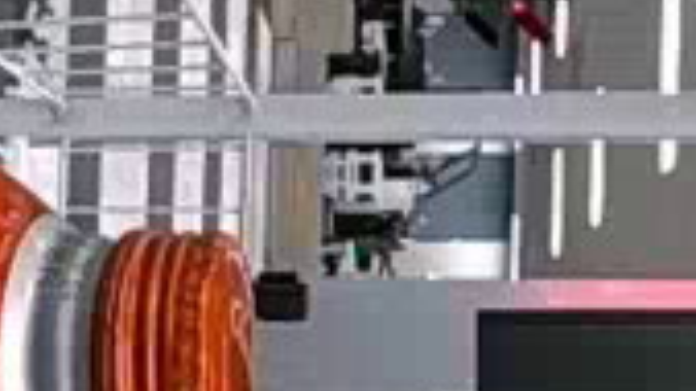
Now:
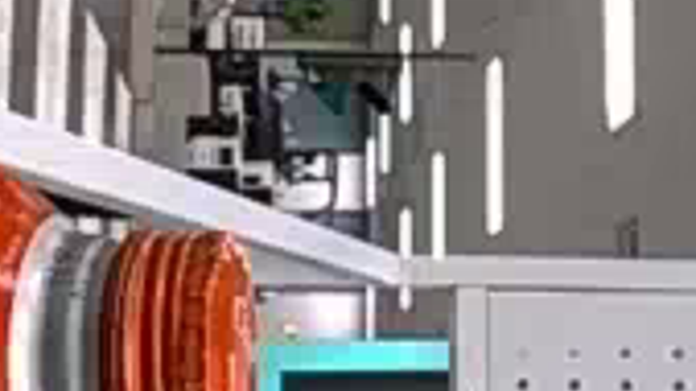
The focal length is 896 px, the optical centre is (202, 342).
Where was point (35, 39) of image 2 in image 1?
out of view
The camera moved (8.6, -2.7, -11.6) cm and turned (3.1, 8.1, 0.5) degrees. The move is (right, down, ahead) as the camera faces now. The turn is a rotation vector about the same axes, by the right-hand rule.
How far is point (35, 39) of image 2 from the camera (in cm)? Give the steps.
In image 1: out of view, so can't triangulate
Depth ≈ 406.8 cm
